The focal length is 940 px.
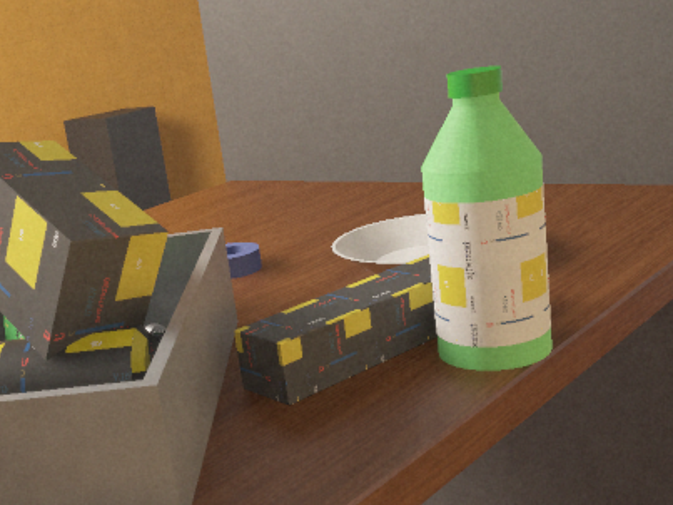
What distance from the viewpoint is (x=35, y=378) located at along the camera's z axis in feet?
1.623

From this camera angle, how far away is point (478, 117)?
552 mm

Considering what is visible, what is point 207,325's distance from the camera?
0.571 meters

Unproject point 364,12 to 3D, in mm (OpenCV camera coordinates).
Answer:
(30, -275, 1116)

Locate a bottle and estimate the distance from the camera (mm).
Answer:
(486,231), 552 mm

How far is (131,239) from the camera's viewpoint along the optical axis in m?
0.501

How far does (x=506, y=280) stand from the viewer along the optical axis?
559 mm

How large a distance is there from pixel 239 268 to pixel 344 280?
103 millimetres

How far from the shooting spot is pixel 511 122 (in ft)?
1.830

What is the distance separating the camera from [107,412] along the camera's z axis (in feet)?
1.349

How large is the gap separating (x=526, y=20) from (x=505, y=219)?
0.511 m

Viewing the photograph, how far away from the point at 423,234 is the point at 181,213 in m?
0.396

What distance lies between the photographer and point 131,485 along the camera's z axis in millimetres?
421

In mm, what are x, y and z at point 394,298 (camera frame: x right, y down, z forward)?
(36, 29, 604)

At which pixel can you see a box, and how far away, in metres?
[338,333], 0.574 metres

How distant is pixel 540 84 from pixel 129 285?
620 millimetres
